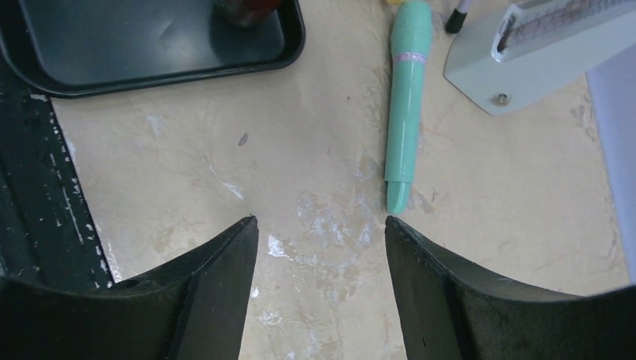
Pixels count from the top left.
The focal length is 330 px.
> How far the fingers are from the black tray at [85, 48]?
0.273 metres
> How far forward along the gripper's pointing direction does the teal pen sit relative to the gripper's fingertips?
0.270 metres
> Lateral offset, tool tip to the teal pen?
Right: 0.097 metres
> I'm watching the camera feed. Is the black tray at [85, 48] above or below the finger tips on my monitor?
Above
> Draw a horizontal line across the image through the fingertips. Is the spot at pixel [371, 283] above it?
No
